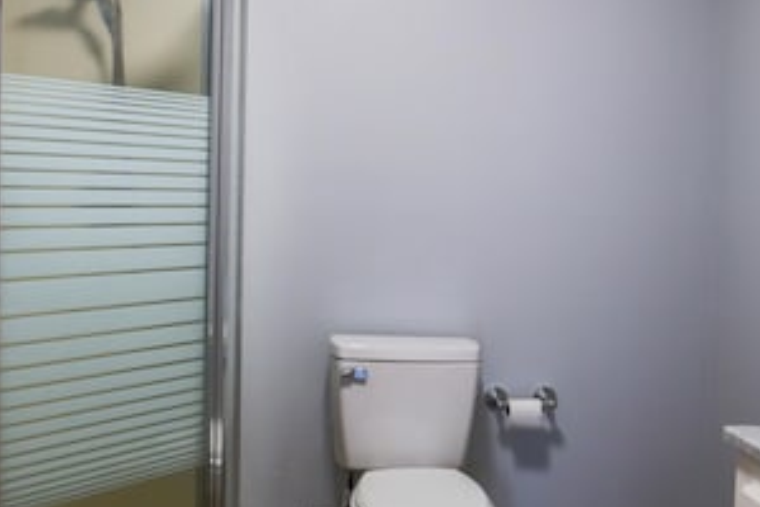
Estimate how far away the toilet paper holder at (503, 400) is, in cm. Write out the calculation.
Edge pixels: (482, 400), (558, 400)
Actual size ≈ 22.9 cm
Size in pixels = 558 - 482 = 76 px
Focal length ≈ 640 px
Distance = focal length * actual size / size in pixels = 640 * 22.9 / 76 = 192.8 cm
